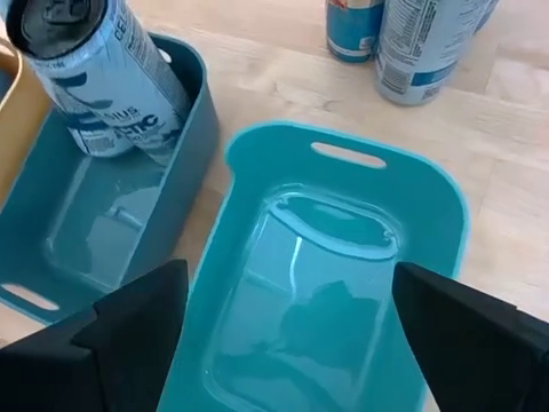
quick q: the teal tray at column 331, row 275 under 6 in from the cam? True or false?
False
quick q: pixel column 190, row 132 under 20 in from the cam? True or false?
True
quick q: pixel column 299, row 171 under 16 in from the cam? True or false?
True
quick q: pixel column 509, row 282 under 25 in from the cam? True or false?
True
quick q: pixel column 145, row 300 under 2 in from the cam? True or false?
False
